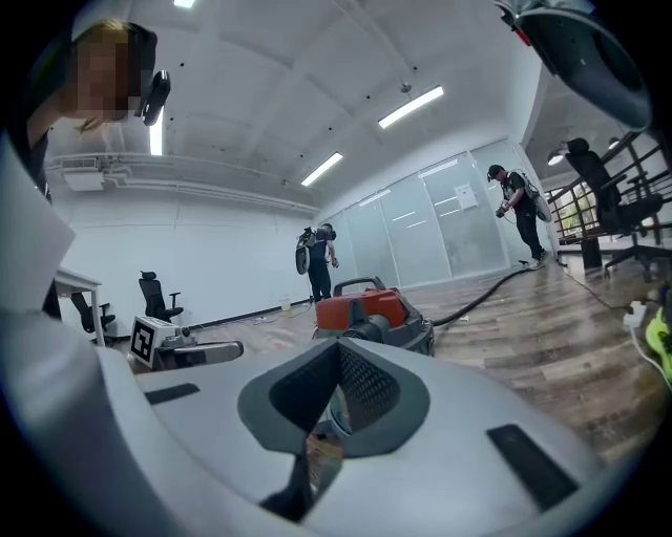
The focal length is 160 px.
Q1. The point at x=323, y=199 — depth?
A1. 494.9 cm.

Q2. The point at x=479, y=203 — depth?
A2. 233.2 cm.

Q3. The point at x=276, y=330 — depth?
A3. 186.6 cm.

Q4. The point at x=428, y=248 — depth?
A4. 308.2 cm.

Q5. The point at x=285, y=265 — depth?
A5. 429.1 cm.

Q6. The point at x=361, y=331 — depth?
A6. 24.5 cm.

